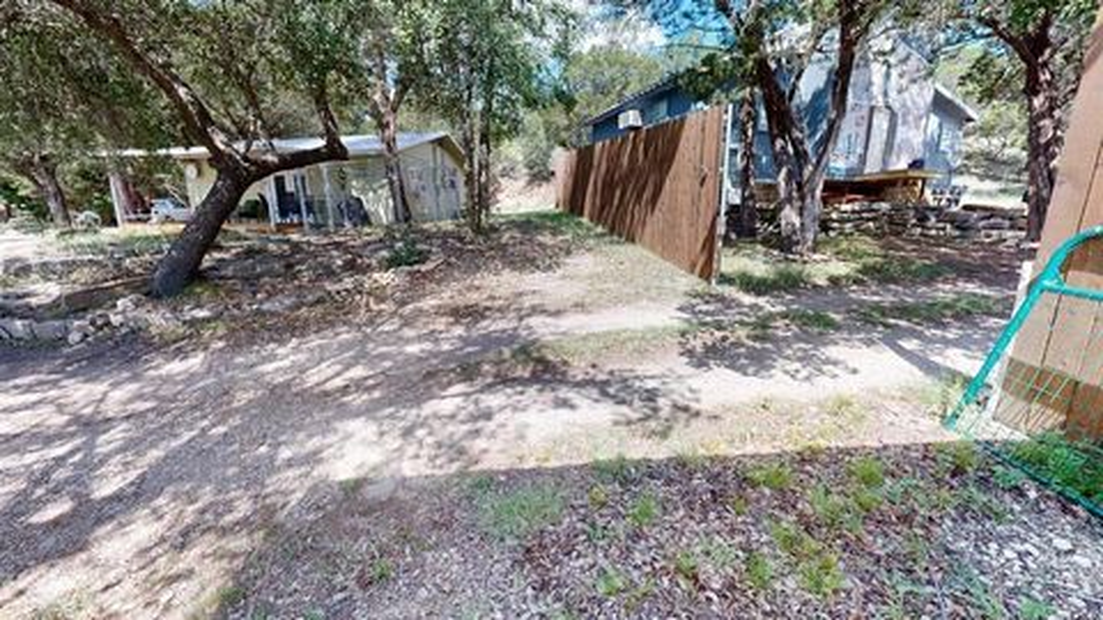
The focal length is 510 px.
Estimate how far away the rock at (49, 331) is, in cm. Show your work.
Opposite edges: (33, 331), (66, 328)
Actual span ≈ 36.1 cm
Span in the image = √((66 − 33)² + (331 − 328)²) = 33 px
Depth = focal length × actual span ÷ span in the image = 510 × 36.1 ÷ 33 = 557.9 cm
